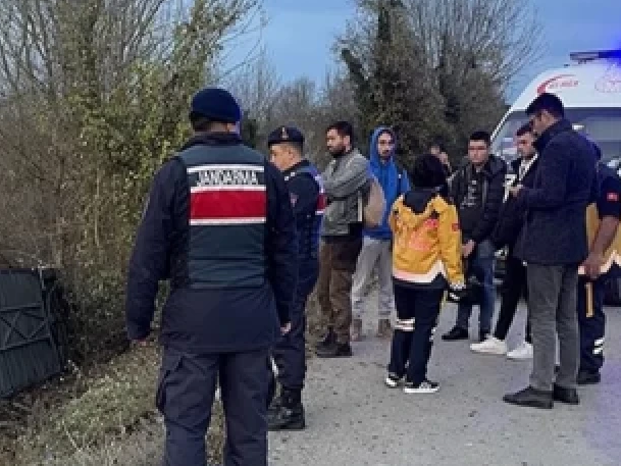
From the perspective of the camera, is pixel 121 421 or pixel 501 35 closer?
pixel 121 421

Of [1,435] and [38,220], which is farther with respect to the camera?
[38,220]

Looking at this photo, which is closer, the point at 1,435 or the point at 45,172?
the point at 1,435

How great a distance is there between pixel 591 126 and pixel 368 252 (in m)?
3.26

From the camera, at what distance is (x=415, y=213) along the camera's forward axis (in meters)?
6.05

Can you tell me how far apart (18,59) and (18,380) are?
5859 mm

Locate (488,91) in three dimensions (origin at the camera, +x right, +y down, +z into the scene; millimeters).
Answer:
(5444, -4359, 27885)

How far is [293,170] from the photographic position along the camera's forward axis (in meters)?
5.30

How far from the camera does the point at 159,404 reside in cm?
351

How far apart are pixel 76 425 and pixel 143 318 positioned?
8.56 feet

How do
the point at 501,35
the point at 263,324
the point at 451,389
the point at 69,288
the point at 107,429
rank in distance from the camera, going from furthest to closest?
the point at 501,35 > the point at 69,288 > the point at 451,389 > the point at 107,429 > the point at 263,324

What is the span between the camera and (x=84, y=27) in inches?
436

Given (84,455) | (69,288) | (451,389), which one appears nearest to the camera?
(84,455)

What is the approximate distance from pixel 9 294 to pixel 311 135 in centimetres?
1674

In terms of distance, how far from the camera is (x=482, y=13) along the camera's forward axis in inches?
1116

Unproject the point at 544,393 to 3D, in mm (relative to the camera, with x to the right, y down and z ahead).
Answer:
(1500, 1039, 5857)

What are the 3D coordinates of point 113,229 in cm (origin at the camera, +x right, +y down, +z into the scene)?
(-215, -3, 942)

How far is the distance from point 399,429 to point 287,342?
0.90 meters

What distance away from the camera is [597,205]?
20.4 feet

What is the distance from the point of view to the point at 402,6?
23.9m

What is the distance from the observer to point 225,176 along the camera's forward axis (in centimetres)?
342

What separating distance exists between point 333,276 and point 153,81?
3.48 m

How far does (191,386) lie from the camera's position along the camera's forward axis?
11.3ft
